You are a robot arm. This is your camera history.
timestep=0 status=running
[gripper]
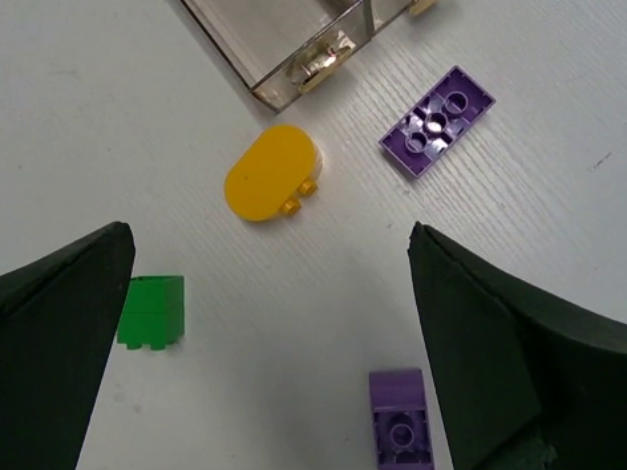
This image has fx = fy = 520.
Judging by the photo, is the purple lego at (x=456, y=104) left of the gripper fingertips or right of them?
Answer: Right
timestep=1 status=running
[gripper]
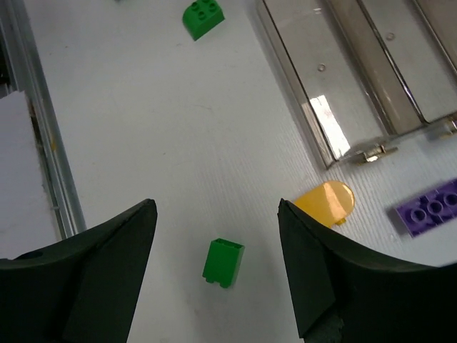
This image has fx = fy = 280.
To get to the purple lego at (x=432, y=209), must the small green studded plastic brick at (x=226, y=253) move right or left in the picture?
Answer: Right
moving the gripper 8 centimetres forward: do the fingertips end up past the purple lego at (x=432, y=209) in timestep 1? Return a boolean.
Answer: True
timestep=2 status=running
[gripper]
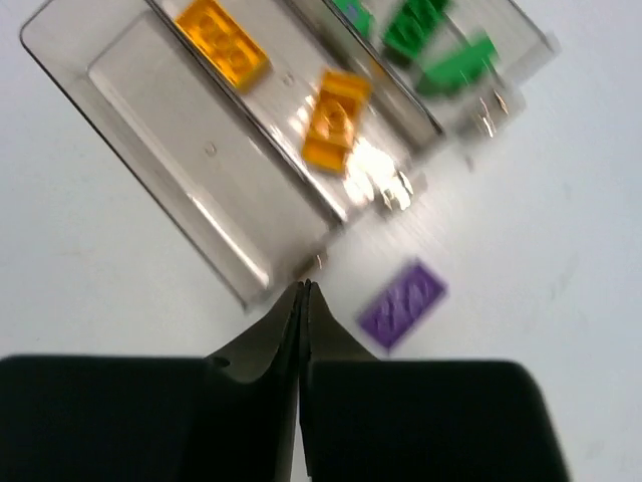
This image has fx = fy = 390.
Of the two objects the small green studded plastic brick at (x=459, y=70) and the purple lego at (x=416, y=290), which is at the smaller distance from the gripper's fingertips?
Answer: The purple lego
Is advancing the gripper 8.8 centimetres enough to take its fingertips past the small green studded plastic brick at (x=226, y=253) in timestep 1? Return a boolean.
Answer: True
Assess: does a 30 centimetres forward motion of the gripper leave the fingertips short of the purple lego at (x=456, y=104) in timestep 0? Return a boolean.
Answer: False
